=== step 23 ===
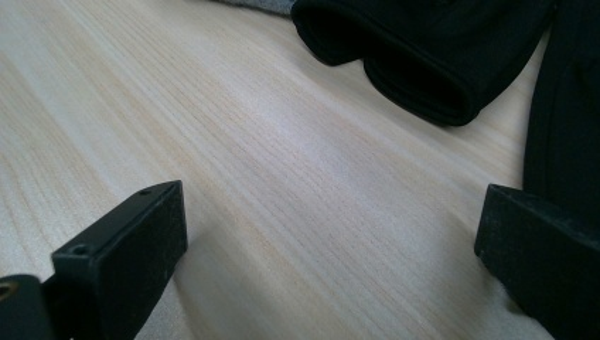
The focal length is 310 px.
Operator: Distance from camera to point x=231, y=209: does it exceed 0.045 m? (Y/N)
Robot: Y
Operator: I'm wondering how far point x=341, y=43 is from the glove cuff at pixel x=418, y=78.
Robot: 0.035 m
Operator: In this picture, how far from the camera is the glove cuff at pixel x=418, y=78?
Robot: 0.119 m
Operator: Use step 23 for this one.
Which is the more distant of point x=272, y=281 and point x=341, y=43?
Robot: Point x=341, y=43
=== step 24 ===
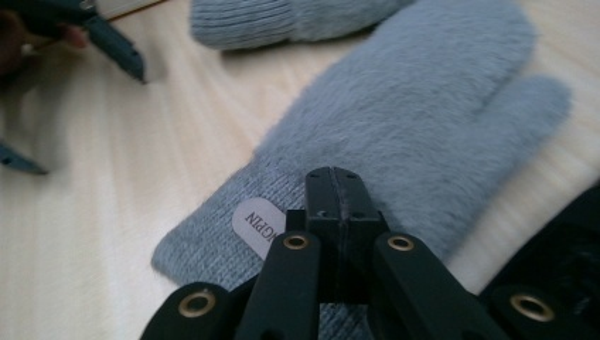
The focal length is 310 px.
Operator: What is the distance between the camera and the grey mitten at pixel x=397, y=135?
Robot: 0.126 m
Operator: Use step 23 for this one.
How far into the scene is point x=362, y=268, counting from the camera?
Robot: 0.095 m
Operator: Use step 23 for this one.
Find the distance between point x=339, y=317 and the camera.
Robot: 0.088 m
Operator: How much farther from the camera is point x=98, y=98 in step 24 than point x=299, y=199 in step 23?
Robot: 0.106 m
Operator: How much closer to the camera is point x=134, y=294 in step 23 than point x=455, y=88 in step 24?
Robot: 0.074 m
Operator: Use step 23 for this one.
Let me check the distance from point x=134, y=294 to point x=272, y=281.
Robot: 0.041 m
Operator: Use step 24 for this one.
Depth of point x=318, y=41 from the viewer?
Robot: 0.206 m
